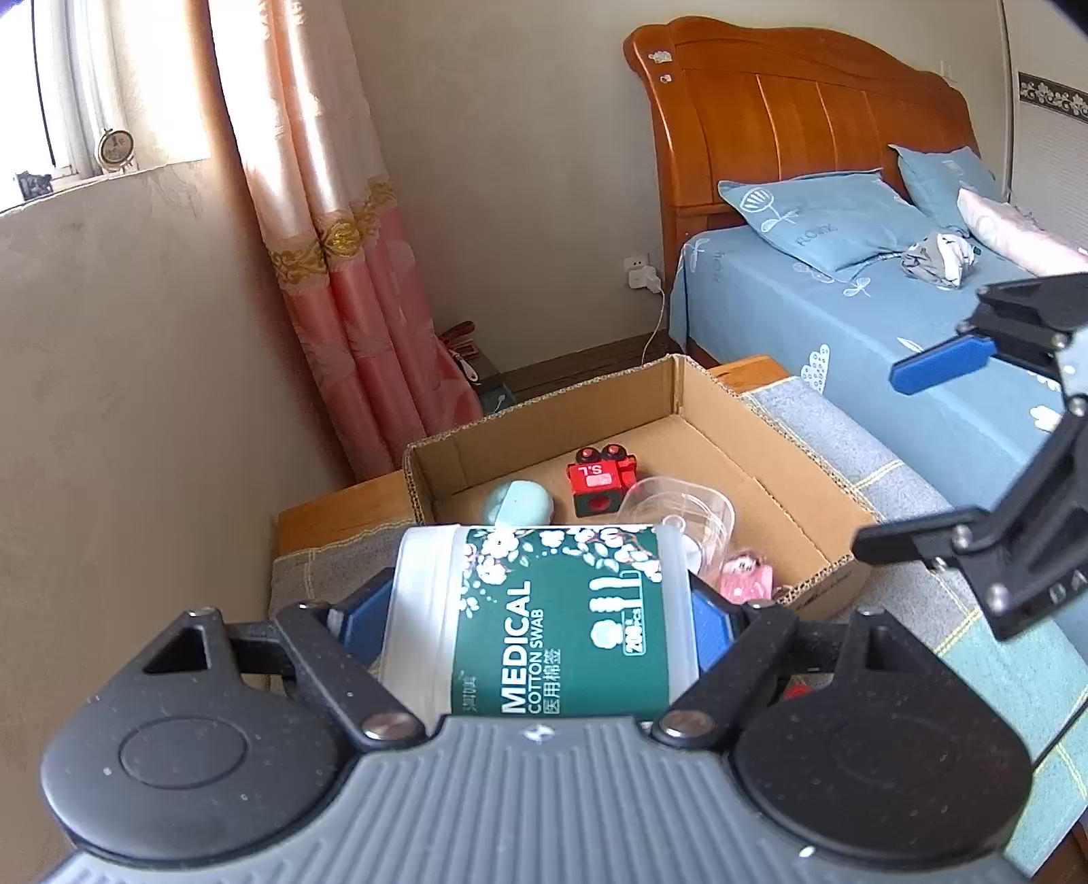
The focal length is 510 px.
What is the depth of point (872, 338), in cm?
74.1
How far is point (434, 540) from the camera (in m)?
0.14
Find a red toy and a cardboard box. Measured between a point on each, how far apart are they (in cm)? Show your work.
Red toy: pixel (598, 477), depth ≈ 37.1 cm
Cardboard box: pixel (685, 428), depth ≈ 44.7 cm
Gap in the image plane ≈ 9.8 cm
Depth gap = 44.7 - 37.1 = 7.6 cm
Distance = sqrt(gap in the image plane^2 + depth gap^2) = sqrt(9.8^2 + 7.6^2) = 12.4 cm
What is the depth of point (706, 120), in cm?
107.3
